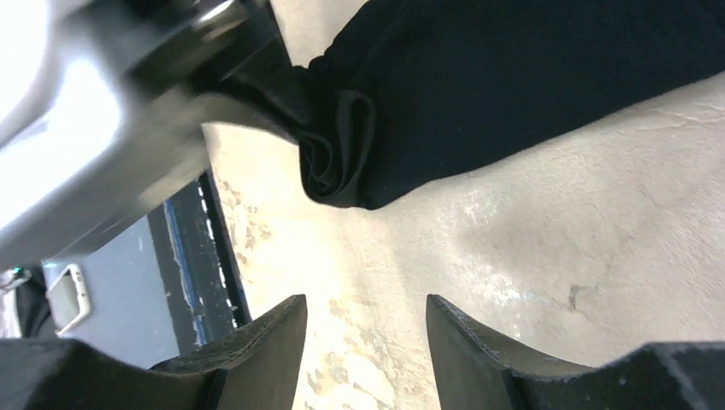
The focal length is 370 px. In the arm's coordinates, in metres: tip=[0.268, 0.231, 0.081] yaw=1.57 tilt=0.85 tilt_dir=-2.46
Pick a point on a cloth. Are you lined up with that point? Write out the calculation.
Cloth: at (446, 83)
Where the gripper would land if it went straight down: (442, 261)
Gap right in the image ≈ 0.010 m
Gap up in the image ≈ 0.092 m
Image right, in the arm's axes = (cos(yaw), sin(yaw)) = (cos(1.57), sin(1.57)) = (0.001, 1.000)
Image up, in the arm's axes = (-sin(yaw), cos(yaw)) = (-1.000, 0.001)
Move = gap right · image right + gap up · image up = 0.010 · (0.001, 1.000) + 0.092 · (-1.000, 0.001) = (-0.092, 0.010) m
New position = tip + move = (0.268, 0.231) + (-0.092, 0.010) = (0.176, 0.241) m
Distance to move = √((-0.092)² + 0.010²) = 0.093 m
Lined up (within 0.02 m)? 0.093 ≥ 0.02, so no
